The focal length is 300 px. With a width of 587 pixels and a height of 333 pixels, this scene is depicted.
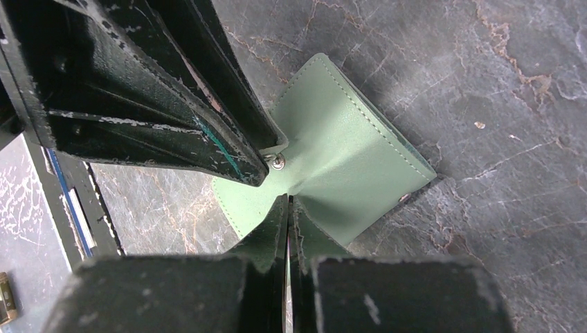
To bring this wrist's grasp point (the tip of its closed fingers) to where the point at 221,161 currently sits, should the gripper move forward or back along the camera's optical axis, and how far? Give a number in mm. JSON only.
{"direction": "back", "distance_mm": 24}

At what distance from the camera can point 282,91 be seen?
150 millimetres

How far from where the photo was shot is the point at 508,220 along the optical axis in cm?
11.5

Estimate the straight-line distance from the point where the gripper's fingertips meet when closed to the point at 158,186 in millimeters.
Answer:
138

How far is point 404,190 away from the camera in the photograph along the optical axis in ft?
0.406

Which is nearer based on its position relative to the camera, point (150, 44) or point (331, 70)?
point (150, 44)

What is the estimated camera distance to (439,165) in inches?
4.96

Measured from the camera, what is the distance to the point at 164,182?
23.4cm

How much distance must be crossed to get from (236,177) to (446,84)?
0.312ft

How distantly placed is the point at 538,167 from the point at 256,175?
0.108m

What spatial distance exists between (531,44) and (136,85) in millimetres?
137

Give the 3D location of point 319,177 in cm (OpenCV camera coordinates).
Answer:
(1.3, 0.4, 13.9)

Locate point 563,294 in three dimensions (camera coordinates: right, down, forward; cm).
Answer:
(9.9, 4.6, 10.9)

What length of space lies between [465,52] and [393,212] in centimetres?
7.3

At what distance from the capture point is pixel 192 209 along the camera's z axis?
219mm

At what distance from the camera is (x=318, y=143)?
138 mm

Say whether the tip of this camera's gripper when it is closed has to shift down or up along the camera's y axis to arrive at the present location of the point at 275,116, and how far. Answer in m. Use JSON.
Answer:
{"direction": "up", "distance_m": 0.043}

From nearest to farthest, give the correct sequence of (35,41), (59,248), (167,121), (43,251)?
(35,41) → (167,121) → (59,248) → (43,251)

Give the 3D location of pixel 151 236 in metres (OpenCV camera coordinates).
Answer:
(-0.119, 0.058, 0.253)

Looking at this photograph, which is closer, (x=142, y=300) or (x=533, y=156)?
(x=142, y=300)

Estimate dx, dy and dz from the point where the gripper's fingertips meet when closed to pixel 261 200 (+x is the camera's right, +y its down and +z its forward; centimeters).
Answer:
(-1.5, 0.1, 1.3)

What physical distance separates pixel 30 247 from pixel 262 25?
477 mm

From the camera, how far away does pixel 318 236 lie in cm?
9.1

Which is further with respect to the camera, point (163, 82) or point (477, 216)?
point (477, 216)

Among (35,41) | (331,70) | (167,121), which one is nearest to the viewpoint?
(35,41)

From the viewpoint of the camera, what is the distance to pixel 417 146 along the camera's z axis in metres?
0.130

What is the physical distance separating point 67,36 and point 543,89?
0.515 ft
